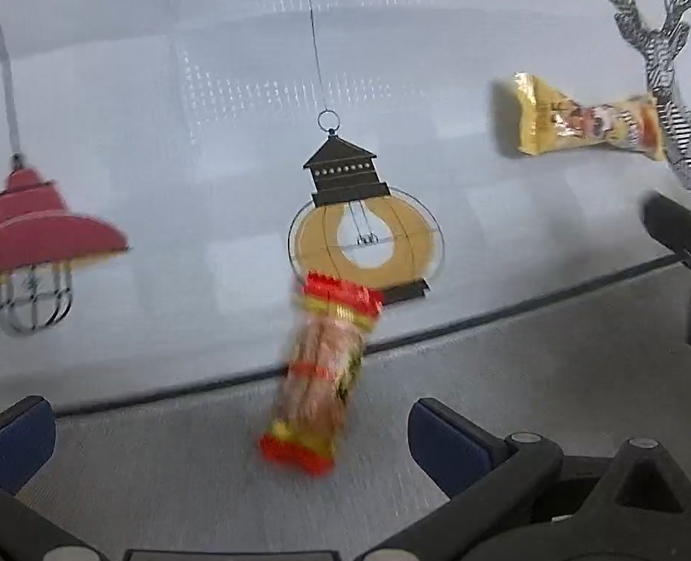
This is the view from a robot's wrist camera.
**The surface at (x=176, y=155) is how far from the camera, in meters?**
0.212 m.

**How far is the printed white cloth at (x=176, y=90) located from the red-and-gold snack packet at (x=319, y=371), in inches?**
5.0 in.

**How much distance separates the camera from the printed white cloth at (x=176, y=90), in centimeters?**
20.9 cm.

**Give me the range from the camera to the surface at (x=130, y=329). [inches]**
7.5 in.

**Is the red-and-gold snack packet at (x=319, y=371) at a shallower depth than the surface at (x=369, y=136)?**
Yes.

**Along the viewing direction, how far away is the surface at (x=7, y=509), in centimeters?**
6.2 cm.

